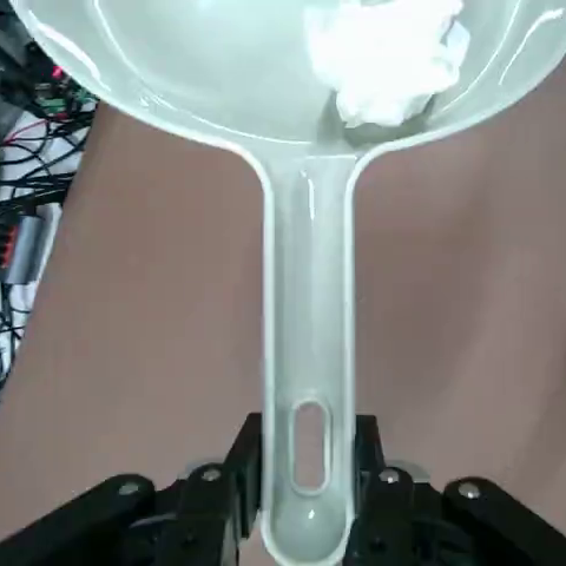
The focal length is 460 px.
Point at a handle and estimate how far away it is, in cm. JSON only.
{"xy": [308, 254], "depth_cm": 15.7}
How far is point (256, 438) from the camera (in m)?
0.13
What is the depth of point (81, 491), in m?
0.61
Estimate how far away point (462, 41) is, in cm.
19.2
